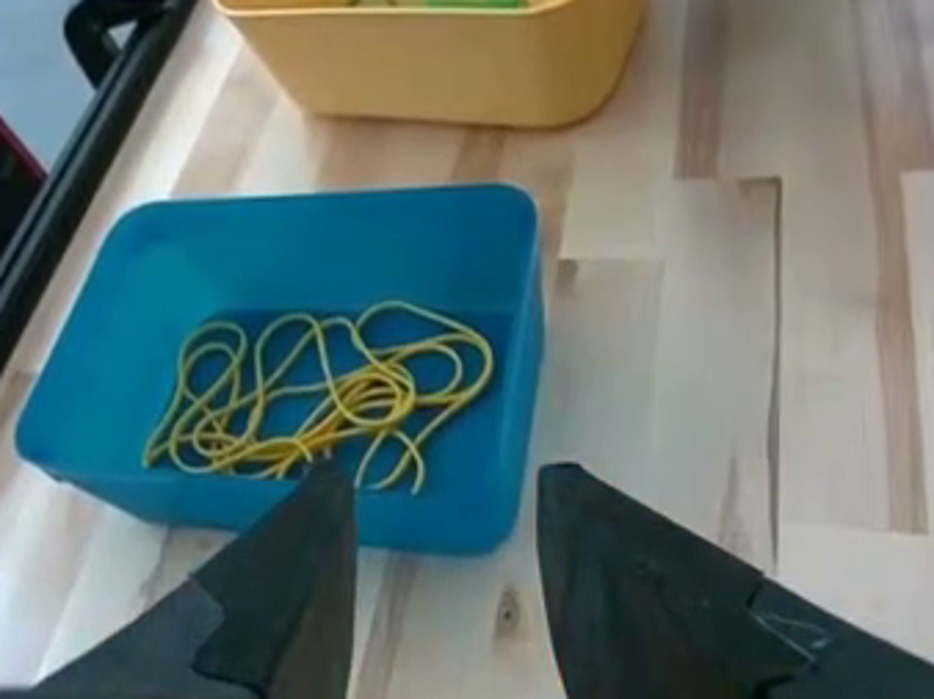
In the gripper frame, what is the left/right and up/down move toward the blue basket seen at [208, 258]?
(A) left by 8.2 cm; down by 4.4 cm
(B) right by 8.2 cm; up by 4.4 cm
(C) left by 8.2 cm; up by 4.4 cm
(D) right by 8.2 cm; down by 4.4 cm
(A)
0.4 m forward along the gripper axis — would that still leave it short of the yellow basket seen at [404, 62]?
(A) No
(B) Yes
(A)
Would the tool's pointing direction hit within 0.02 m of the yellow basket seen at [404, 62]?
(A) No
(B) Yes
(A)
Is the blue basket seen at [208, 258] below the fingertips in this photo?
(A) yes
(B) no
(B)
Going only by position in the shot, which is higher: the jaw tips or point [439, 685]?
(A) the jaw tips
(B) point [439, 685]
(A)
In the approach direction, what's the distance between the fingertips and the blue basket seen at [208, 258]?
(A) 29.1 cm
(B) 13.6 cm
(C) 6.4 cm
(A)
